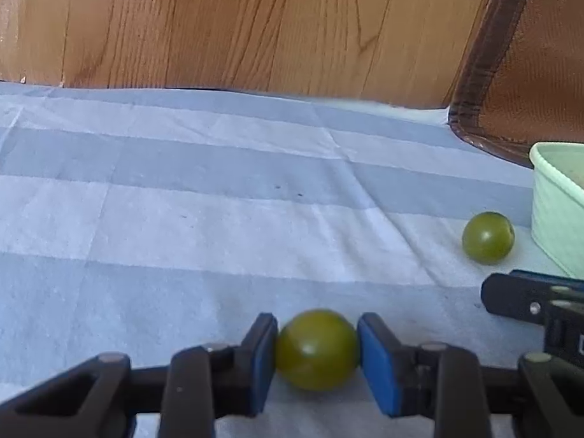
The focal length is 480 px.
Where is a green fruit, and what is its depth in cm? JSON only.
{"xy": [318, 347], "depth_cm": 13.7}
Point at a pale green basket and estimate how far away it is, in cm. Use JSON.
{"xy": [583, 238], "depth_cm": 23.6}
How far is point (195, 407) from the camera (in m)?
0.07
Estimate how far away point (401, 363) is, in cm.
10.8
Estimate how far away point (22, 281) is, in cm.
15.6
